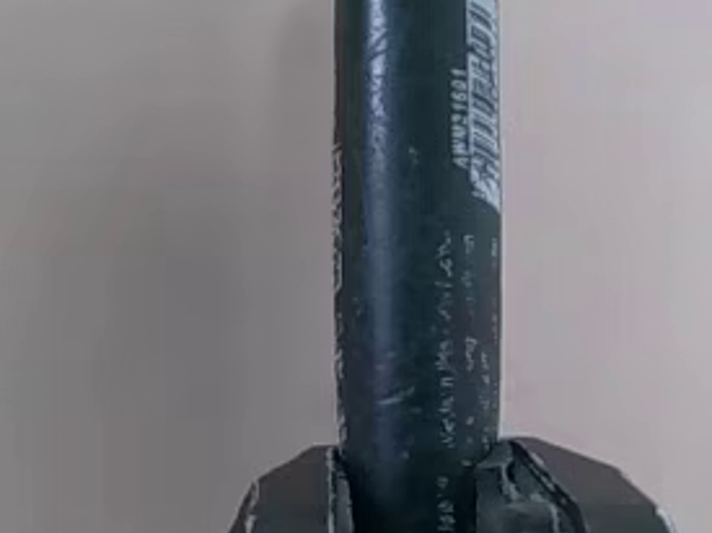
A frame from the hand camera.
Q1. What's the camera's distance to the spot at 394,342? Measure in cm. Digits only.
A1. 9.2

Q2. So how far away from us is the spot at 418,291 in this picture? Measure in cm. Digits only.
A2. 9.3

Q3. i need the depth for the spot at 555,492
Measure in cm. Digits only.
A3. 8.1

Q4. How far is the spot at 27,247 from where the picture was taken? Measure in cm. Digits only.
A4. 13.1

Q5. The spot at 431,485 is how far from the camera? Measure in cm. Digits only.
A5. 8.7

Q6. What's the camera's distance to the spot at 444,86? Measure in cm. Digits only.
A6. 10.0

Q7. Depth to the spot at 356,161, please. Measure in cm. Digits only.
A7. 10.0

